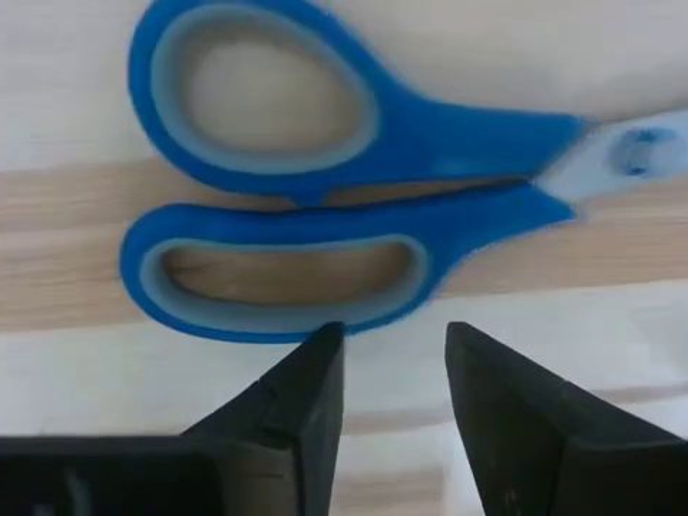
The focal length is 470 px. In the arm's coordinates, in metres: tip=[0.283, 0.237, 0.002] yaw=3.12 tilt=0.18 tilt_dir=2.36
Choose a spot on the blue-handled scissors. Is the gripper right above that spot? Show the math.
Blue-handled scissors: at (371, 221)
Spot straight below the gripper: (390, 322)
Error right in the image ≈ -0.006 m
Error up in the image ≈ 0.028 m
Image right, in the arm's axes = (cos(yaw), sin(yaw)) = (cos(3.12), sin(3.12)) = (-1.000, 0.022)
Image up, in the arm's axes = (-sin(yaw), cos(yaw)) = (-0.022, -1.000)
Move = error right · image right + error up · image up = -0.006 · (-1.000, 0.022) + 0.028 · (-0.022, -1.000) = (0.005, -0.028) m
Goal = tip + move = (0.283, 0.237) + (0.005, -0.028) = (0.288, 0.209) m
Length of the move = √(0.005² + (-0.028)²) = 0.028 m
Lined up (within 0.02 m)? 0.028 ≥ 0.02, so no
